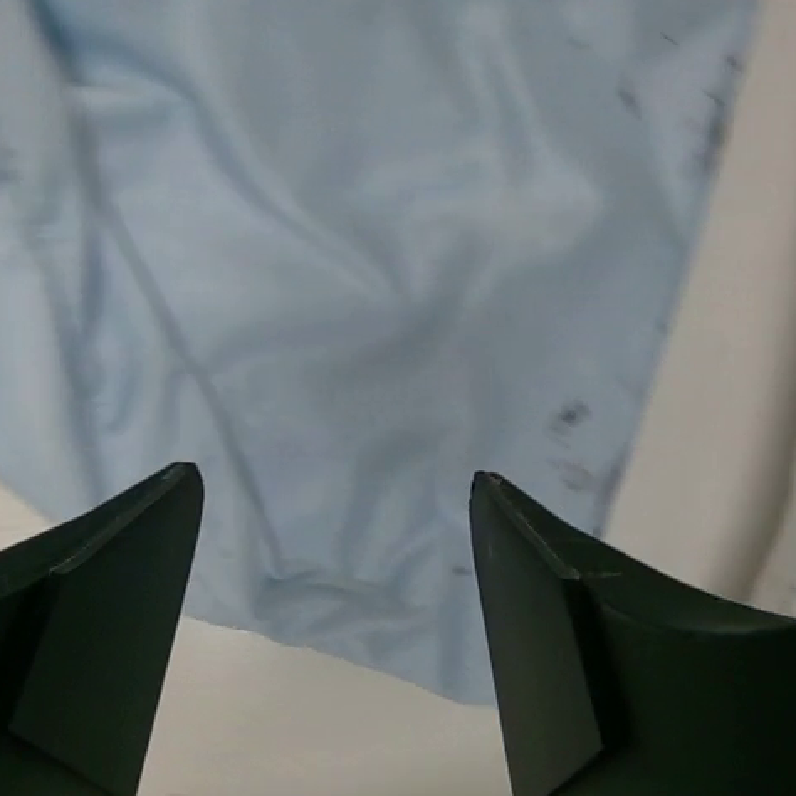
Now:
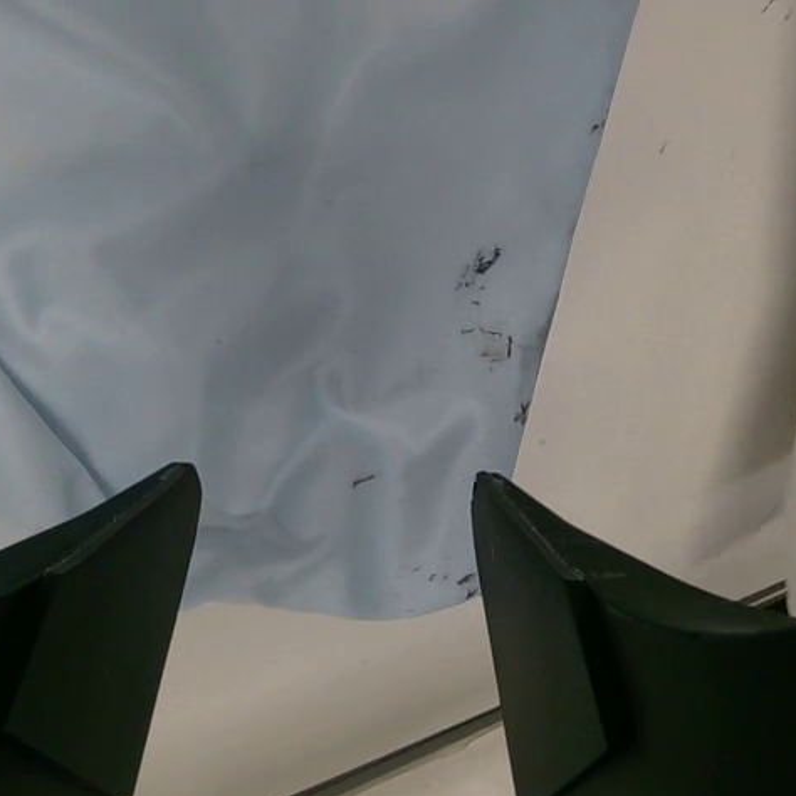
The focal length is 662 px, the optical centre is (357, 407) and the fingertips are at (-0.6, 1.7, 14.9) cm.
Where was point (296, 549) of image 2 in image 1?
[402, 614]
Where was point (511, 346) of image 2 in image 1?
[589, 479]
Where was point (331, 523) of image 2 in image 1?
[433, 600]
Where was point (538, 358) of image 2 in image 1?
[612, 493]
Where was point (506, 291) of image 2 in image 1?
[586, 437]
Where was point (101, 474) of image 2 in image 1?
[275, 535]
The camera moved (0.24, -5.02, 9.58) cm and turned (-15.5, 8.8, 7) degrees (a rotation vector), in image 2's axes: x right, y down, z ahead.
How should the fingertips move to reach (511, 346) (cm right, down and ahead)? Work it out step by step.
Match in image 1: (589, 479)
Lens distortion: small
Without the rotation = (589, 479) rotated by (15.5, -8.8, -7) degrees = (478, 277)
Shift in y = 277 - 346 = -69 px
Pixels from centre = 277 - 407 = -130 px
Depth = (focal length * move down - pixels from centre * move ahead) / shift = (662 * (-5.02) - (-130) * 9.58) / (-69) = (-3323.24 - (-1245.4)) / (-69) = -2077.84 / (-69) = 30.1 cm
Right of the camera = (x - centre x) * depth / focal length = (511 - 357) * 30.1 / 662 = 7.0 cm
Down from the camera = (y - centre y) * depth / focal length = (346 - 407) * 30.1 / 662 = -2.8 cm
Offset = (right, down, depth) - fingertips = (7.0, -2.8, 30.1) - (-0.6, 1.7, 14.9) = (7.6, -4.5, 15.2) cm
Between the fingers? no
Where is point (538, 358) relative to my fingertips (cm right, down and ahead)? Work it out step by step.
Match in image 1: (612, 493)
Lens distortion: small
Without the rotation = (612, 493) rotated by (15.5, -8.8, -7) degrees = (499, 288)
Shift in y = 288 - 358 = -70 px
Pixels from centre = 288 - 407 = -119 px
Depth = (focal length * move down - pixels from centre * move ahead) / shift = (662 * (-5.02) - (-119) * 9.58) / (-70) = (-3323.24 - (-1140.02)) / (-70) = -2183.22 / (-70) = 31.2 cm
Right of the camera = (x - centre x) * depth / focal length = (538 - 357) * 31.2 / 662 = 8.5 cm
Down from the camera = (y - centre y) * depth / focal length = (358 - 407) * 31.2 / 662 = -2.3 cm
Offset = (right, down, depth) - fingertips = (8.5, -2.3, 31.2) - (-0.6, 1.7, 14.9) = (9.1, -4.0, 16.3) cm
Between the fingers? no
